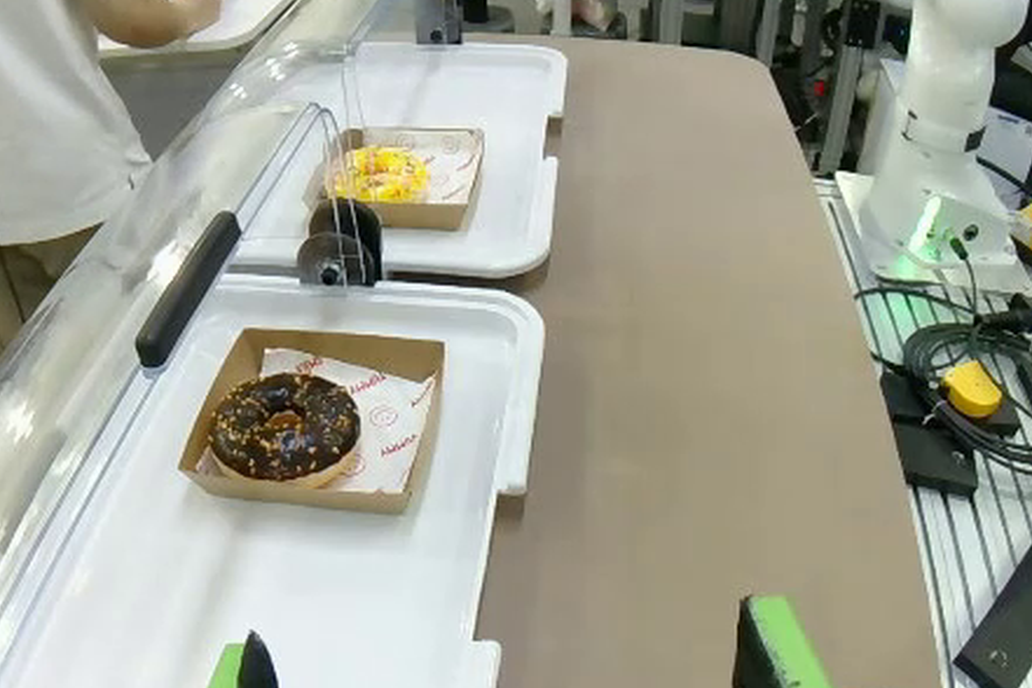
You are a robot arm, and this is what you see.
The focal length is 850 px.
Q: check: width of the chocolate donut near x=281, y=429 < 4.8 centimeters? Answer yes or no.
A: no
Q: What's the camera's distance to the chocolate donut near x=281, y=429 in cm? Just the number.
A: 51.1
